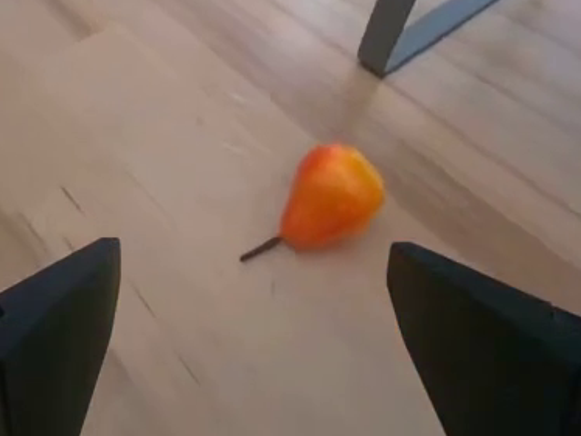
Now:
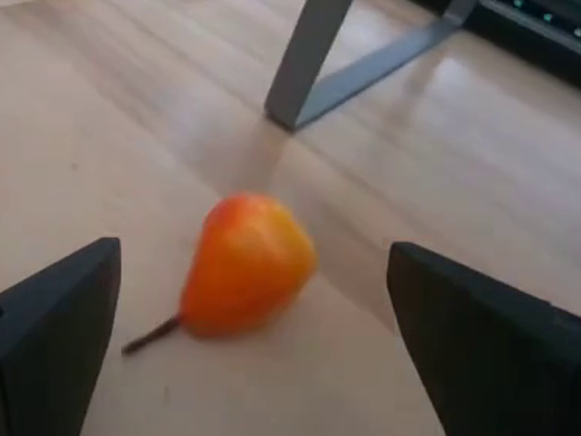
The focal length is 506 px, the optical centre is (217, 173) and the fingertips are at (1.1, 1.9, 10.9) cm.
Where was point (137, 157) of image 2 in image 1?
[248, 111]
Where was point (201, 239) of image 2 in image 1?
[295, 179]
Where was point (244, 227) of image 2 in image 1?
[328, 170]
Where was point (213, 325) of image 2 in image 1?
[305, 242]
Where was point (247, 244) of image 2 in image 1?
[330, 184]
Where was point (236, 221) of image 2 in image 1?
[322, 165]
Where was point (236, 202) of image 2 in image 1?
[323, 150]
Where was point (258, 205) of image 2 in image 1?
[340, 152]
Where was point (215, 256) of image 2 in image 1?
[305, 193]
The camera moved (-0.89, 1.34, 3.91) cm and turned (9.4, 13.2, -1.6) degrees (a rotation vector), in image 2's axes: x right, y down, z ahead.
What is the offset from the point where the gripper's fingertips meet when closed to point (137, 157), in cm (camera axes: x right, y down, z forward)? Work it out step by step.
In image 1: (248, 111)
Lens distortion: small
With the camera's turn undone = (248, 111) rotated by (-9.4, -13.2, 1.6) degrees = (131, 194)
Shift in y = 194 - 157 = 37 px
Pixels from centre = 194 - 173 = 21 px
Depth = (focal length × move down - pixels from centre × move ahead) / shift = (506 × 1.34 - 21 × 3.91) / 37 = (678.04 - 82.11) / 37 = 595.93 / 37 = 16.1 cm
Right of the camera = (x - centre x) × depth / focal length = (137 - 217) × 16.1 / 506 = -2.5 cm
Down from the camera = (y - centre y) × depth / focal length = (157 - 173) × 16.1 / 506 = -0.5 cm
Offset = (right, down, depth) - fingertips = (-2.5, -0.5, 16.1) - (1.1, 1.9, 10.9) = (-3.6, -2.4, 5.2) cm
Between the fingers? no
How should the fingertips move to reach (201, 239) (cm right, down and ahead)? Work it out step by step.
In image 1: (295, 179)
Lens distortion: small
With the camera's turn undone = (295, 179) rotated by (-9.4, -13.2, 1.6) degrees = (176, 263)
Shift in x = 176 - 201 = -25 px
Pixels from centre = 176 - 217 = -41 px
Depth = (focal length × move right - pixels from centre × move ahead) / shift = (506 × (-0.89) - (-41) × 3.91) / (-25) = (-450.34 - (-160.31)) / (-25) = -290.03 / (-25) = 11.6 cm
Right of the camera = (x - centre x) × depth / focal length = (201 - 217) × 11.6 / 506 = -0.4 cm
Down from the camera = (y - centre y) × depth / focal length = (239 - 173) × 11.6 / 506 = 1.5 cm
Offset = (right, down, depth) - fingertips = (-0.4, 1.5, 11.6) - (1.1, 1.9, 10.9) = (-1.5, -0.4, 0.7) cm
Between the fingers? maybe
